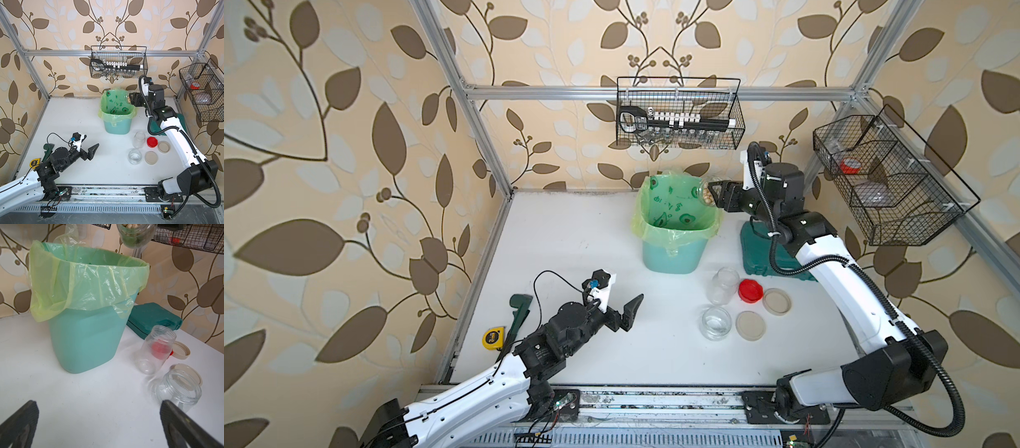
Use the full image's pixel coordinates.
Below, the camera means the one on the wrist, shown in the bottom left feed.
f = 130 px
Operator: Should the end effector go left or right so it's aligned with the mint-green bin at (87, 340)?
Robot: Left
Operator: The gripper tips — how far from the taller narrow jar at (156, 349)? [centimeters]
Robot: 27.8cm
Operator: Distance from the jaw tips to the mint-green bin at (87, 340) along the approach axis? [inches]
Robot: 6.9in
